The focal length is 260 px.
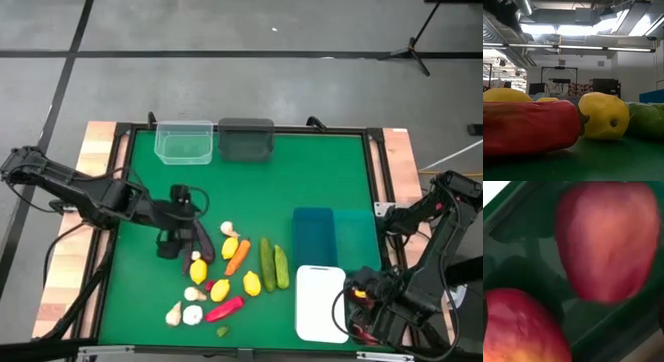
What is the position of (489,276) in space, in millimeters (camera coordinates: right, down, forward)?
(-70, 4, 214)

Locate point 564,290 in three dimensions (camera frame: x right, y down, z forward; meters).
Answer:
(-0.008, 0.016, 0.225)

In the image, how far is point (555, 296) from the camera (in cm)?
22.6

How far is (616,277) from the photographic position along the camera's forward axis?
0.181 meters

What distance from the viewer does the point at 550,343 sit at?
0.191 m

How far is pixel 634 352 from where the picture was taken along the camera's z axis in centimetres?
20.2

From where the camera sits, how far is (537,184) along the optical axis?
0.630 feet

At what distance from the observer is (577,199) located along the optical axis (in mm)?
170

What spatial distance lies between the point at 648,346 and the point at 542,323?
0.265 feet

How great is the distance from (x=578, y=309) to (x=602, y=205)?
10.1 cm

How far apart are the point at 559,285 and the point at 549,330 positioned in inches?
1.72

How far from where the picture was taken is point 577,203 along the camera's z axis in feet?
0.555

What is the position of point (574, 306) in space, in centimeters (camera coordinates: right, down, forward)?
(0.1, 3.0, 23.1)

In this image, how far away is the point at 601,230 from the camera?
16.8 cm

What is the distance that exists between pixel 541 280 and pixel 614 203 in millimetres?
92

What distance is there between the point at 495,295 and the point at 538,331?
0.040 meters

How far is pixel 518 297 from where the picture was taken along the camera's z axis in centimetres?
18.8
